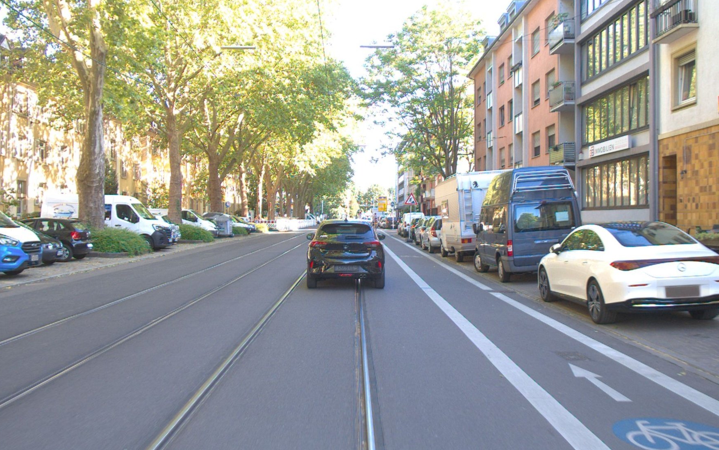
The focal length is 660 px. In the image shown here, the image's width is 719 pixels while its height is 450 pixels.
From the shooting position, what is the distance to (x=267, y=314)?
10521 mm

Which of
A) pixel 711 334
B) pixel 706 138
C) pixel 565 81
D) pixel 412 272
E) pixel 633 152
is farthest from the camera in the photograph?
pixel 565 81

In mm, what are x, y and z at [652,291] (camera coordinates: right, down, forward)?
(3898, 843, 8748)

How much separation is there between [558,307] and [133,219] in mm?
22015

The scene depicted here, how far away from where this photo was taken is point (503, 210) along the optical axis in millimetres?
16511

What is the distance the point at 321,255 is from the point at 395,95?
144ft

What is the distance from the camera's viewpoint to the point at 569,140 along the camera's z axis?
1336 inches

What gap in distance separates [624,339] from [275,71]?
118 ft

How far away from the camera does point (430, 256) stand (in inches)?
1031

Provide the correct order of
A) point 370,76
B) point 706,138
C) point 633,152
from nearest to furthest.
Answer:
point 706,138
point 633,152
point 370,76

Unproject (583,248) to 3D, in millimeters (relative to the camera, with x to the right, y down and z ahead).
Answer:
(3780, 379, 11108)

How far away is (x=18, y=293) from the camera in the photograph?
14.6m

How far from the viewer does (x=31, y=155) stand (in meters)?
46.3

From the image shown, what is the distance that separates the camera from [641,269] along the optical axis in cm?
887

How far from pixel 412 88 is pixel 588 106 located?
23.5 m

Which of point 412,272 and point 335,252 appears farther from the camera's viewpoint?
point 412,272

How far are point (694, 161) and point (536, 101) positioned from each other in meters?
19.5

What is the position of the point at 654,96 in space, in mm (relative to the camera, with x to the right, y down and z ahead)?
(10576, -4386, 23489)

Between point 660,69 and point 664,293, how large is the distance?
55.0ft

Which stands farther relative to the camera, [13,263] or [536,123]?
[536,123]

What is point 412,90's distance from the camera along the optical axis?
53.3 metres

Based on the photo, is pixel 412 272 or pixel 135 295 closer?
pixel 135 295

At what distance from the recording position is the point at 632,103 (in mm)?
26485
